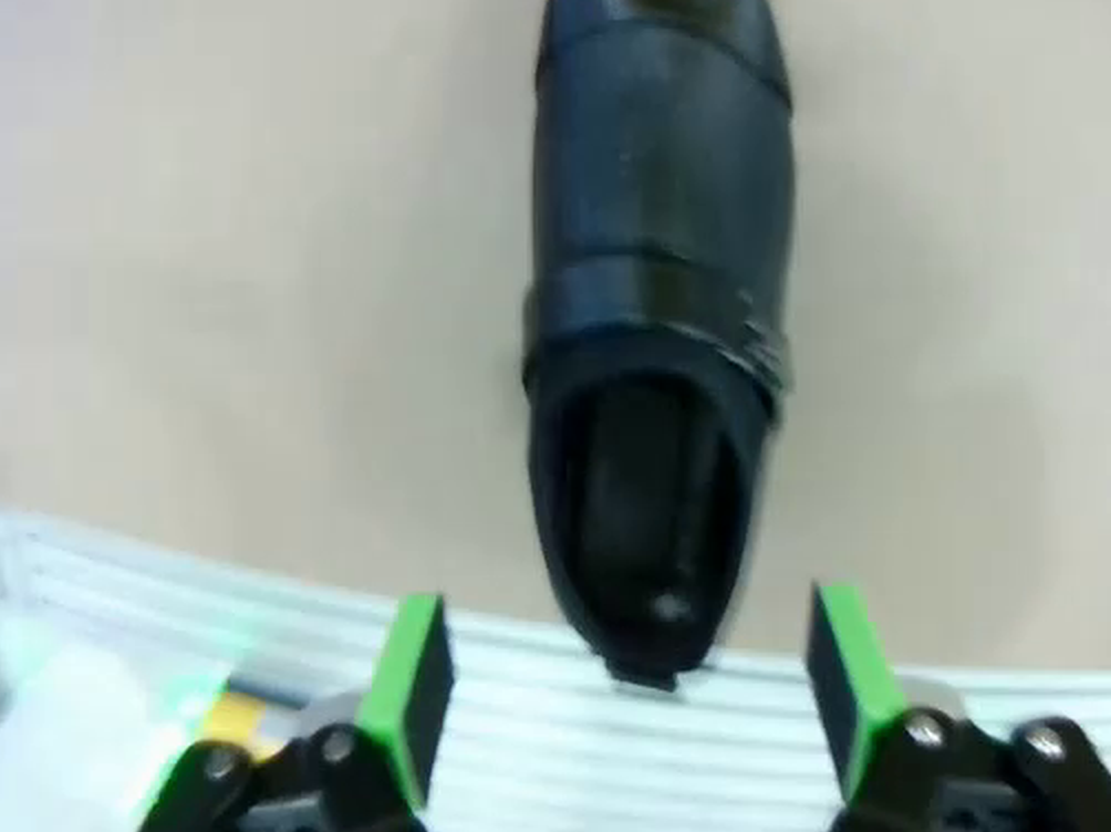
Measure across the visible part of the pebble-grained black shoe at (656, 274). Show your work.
True size ≈ 7.7 cm
Edges: (534, 269), (783, 281)
Size in pixels = √((783 − 534)² + (281 − 269)²) = 249 px
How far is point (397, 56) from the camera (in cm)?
27.6
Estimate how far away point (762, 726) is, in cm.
52.7
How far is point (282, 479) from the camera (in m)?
0.332
